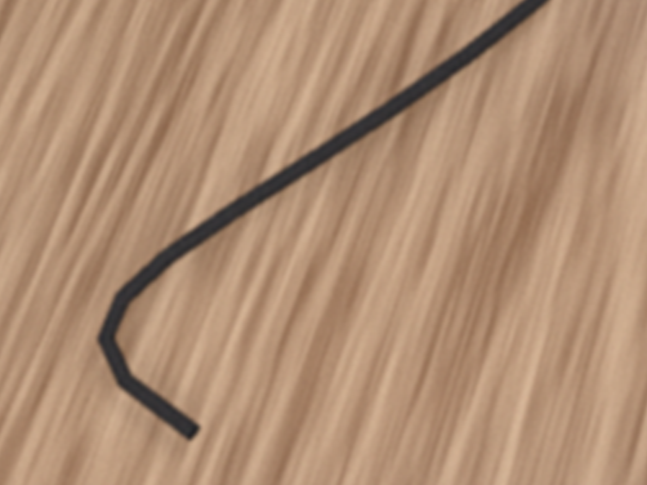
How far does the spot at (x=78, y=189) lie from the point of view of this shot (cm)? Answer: 25.5
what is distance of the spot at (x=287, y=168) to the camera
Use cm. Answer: 24.3
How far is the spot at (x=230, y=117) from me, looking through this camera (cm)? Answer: 25.6
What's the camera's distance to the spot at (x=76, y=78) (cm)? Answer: 26.8
